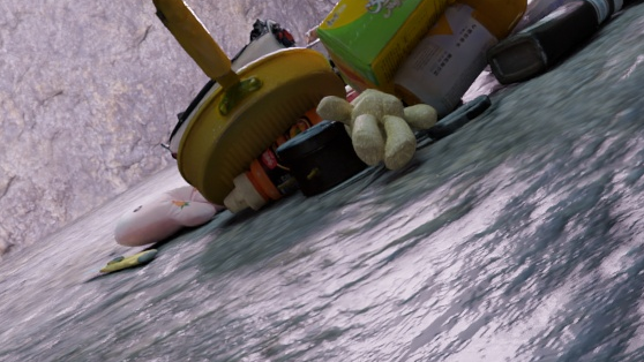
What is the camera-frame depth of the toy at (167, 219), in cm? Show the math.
Opposite edges: (117, 243), (214, 204)
True size across the view ≈ 12.7 cm
Size in the image = √((214 − 117)² + (243 − 204)²) = 105 px
Focal length ≈ 1060 px
Distance = focal length × true size / size in the image = 1060 × 12.7 / 105 = 128.2 cm
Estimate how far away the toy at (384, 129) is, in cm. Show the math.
Opposite edges: (316, 111), (416, 140)
True size across the view ≈ 8.9 cm
Size in the image = √((416 − 316)² + (140 − 111)²) = 104 px
Distance = focal length × true size / size in the image = 1060 × 8.9 / 104 = 90.7 cm
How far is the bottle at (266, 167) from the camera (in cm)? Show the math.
Opposite edges: (226, 209), (321, 120)
True size across the view ≈ 13.5 cm
Size in the image = √((321 − 226)² + (209 − 120)²) = 130 px
Distance = focal length × true size / size in the image = 1060 × 13.5 / 130 = 110.1 cm
